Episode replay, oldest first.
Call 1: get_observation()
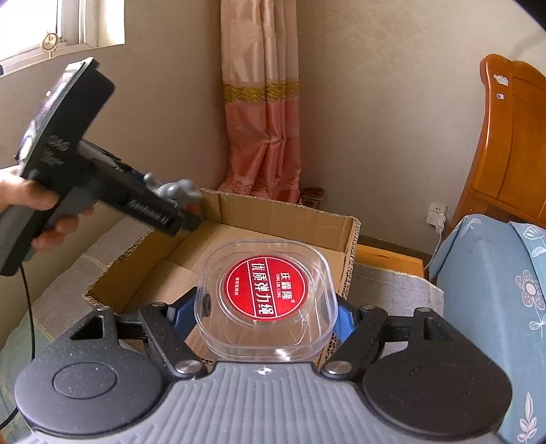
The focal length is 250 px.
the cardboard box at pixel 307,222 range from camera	36.1 cm.
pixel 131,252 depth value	28.4 cm.
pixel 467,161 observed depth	75.7 cm.
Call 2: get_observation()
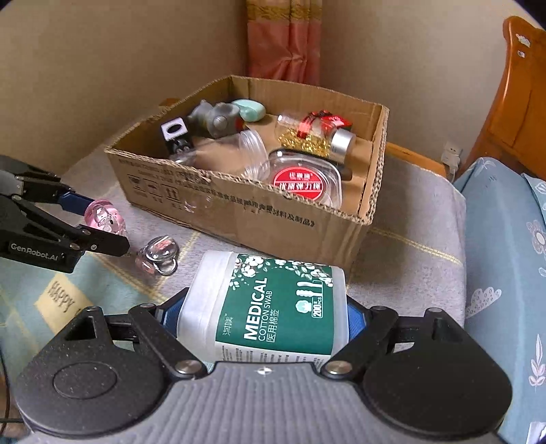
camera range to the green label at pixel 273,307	9.9 cm.
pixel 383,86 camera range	82.9 cm.
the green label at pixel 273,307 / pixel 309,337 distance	1.9 cm.
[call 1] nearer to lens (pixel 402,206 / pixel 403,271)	Pixel 403,271.
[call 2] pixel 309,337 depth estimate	9.1 cm.
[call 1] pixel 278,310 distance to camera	11.7 cm.
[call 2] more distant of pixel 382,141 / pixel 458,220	Pixel 458,220.
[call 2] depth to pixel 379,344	6.6 cm.
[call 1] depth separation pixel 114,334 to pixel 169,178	59.2 cm.
